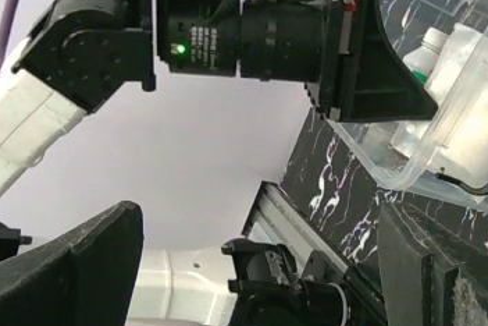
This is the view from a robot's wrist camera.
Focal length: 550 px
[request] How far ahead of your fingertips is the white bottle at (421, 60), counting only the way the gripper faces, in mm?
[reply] 327 mm ahead.
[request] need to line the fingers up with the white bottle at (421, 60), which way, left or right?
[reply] Hmm, right.
